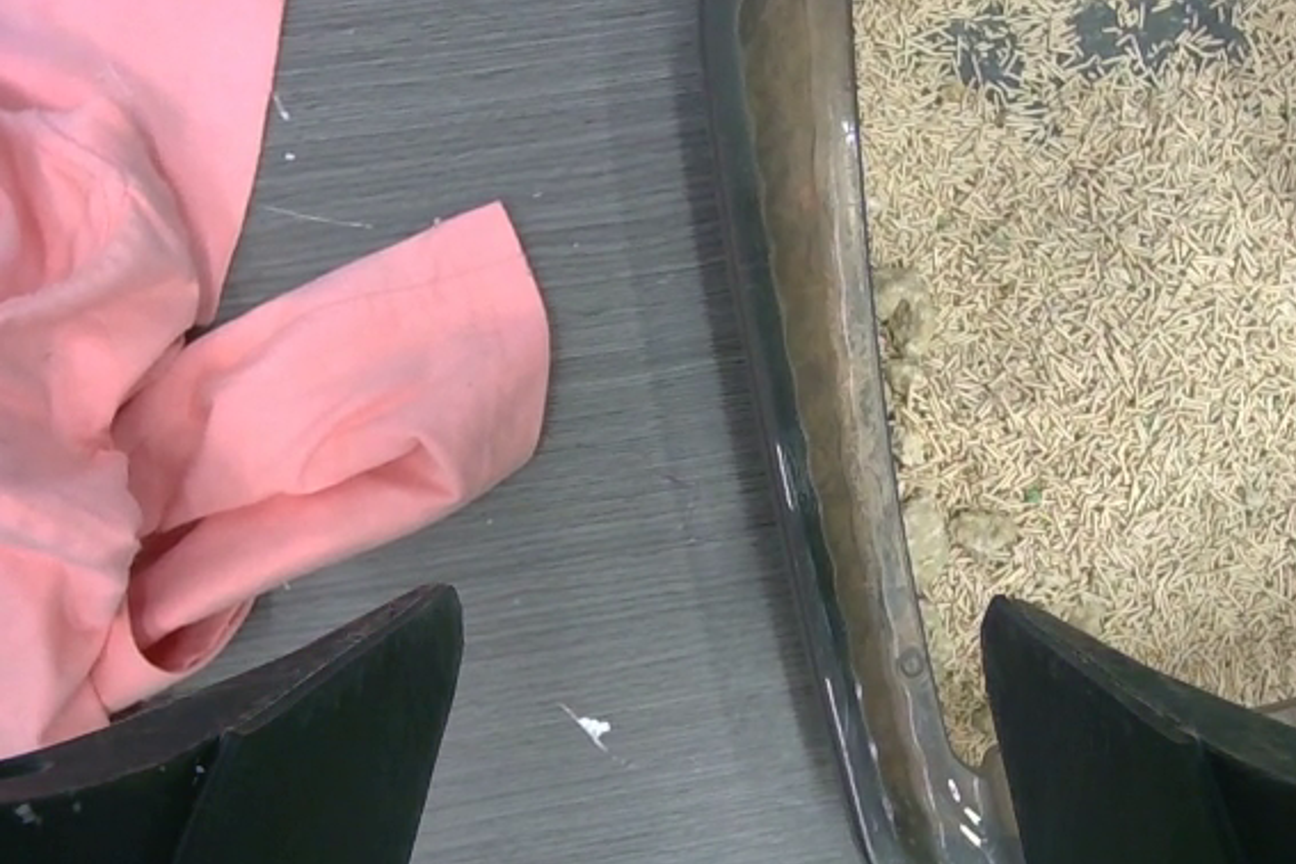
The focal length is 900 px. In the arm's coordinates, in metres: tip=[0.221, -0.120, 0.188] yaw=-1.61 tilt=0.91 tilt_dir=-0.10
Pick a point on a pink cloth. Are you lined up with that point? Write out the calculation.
Pink cloth: pixel (179, 478)
Spot straight below the gripper: (686, 564)
Gap right in the picture ~ -0.165 m
Gap up in the picture ~ 0.027 m
Picture right, in the arm's axes = (cos(yaw), sin(yaw)) = (cos(-1.61), sin(-1.61)) = (-0.039, -0.999)
Picture up, in the arm's axes = (-sin(yaw), cos(yaw)) = (0.999, -0.039)
Move = gap right * picture right + gap up * picture up = -0.165 * (-0.039, -0.999) + 0.027 * (0.999, -0.039) = (0.033, 0.164) m
Target = tip + move = (0.221, -0.120) + (0.033, 0.164) = (0.254, 0.044) m
Distance to move = sqrt(0.033**2 + 0.164**2) = 0.167 m
Lined up (within 0.02 m)? 0.167 >= 0.02, so no
